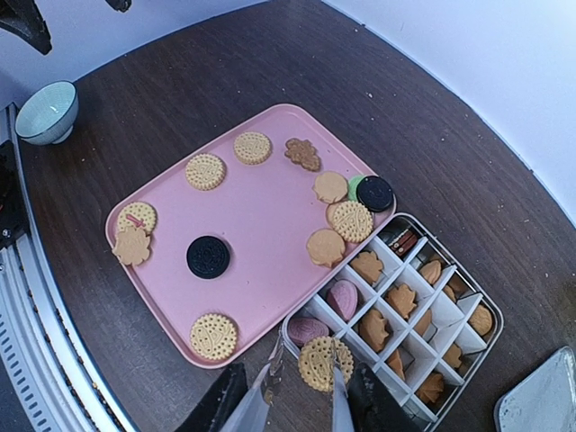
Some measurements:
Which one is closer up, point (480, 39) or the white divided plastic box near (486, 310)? white divided plastic box near (486, 310)
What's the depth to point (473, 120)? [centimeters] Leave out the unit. 47.8
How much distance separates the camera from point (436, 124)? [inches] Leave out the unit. 17.9
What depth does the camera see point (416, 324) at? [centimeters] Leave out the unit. 28.3
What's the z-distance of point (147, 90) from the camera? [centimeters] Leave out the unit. 42.3
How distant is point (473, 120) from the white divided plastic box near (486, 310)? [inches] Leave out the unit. 14.3
